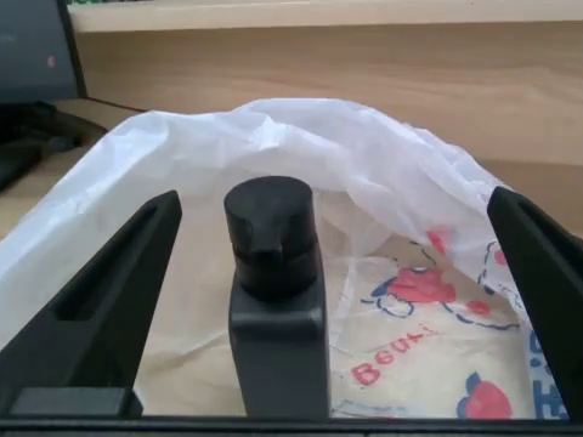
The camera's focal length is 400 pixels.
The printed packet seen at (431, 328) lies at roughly 25.6 centimetres from the camera.
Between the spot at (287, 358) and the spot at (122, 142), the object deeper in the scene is the spot at (122, 142).
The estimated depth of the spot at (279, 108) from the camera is 25.0 centimetres.
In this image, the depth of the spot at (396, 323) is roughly 26.3 centimetres.
